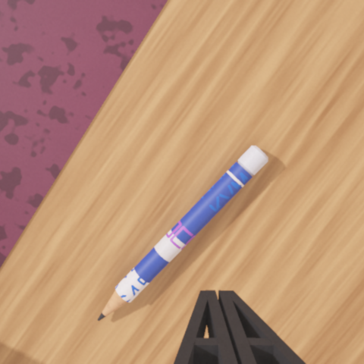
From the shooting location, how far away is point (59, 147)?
0.193m

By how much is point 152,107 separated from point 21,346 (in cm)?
12.4

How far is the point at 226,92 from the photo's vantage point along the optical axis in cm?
19.3

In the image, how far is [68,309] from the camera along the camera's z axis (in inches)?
8.13

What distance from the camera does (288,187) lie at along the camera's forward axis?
0.663ft

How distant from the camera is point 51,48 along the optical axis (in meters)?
0.185

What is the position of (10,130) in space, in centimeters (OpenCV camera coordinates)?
(-7.1, -2.1, 19.0)

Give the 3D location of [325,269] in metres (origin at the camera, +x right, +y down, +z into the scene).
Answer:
(0.065, 0.039, 0.210)

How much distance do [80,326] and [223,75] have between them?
128mm

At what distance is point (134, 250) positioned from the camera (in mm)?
203

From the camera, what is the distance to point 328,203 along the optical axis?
0.204 metres

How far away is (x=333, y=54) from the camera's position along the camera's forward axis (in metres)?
0.193

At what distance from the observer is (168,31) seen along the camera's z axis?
0.615 feet

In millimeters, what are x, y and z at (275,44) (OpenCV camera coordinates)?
(38, -56, 191)
